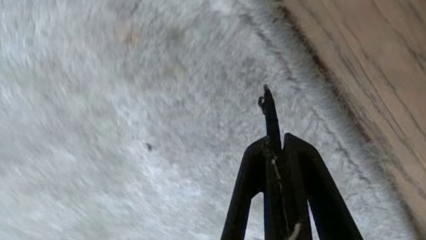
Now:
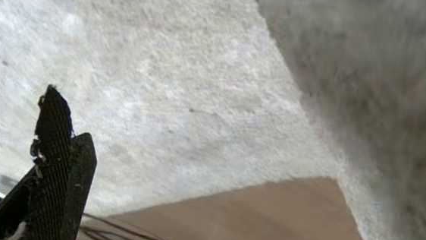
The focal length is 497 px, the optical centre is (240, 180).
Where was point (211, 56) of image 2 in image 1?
[18, 214]
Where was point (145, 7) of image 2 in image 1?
out of view
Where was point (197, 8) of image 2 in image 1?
[8, 183]
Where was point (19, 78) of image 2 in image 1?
out of view
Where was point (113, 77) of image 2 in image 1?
out of view
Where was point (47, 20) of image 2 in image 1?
out of view
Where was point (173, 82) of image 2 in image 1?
out of view
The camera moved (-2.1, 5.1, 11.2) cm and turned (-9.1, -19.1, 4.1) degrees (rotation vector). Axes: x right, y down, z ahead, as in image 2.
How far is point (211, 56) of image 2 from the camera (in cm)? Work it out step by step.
Match in image 1: (18, 214)
Lens distortion: small
Corrected for the turn = (18, 214) rotated by (9.1, 19.1, -4.1) degrees = (197, 144)
Parallax in y = 144 - 56 = 88 px
Pixels from centre = 144 - 180 = -36 px
Depth = (focal length * move down - pixels from centre * move ahead) / parallax = (497 * 5.1 - (-36) * 11.2) / 88 = (2534.7 - (-403.2)) / 88 = 2937.9 / 88 = 33.4 cm
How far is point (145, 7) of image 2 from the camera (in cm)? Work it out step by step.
Match in image 1: out of view, so can't triangulate
Depth by eye ≈ 30.9 cm
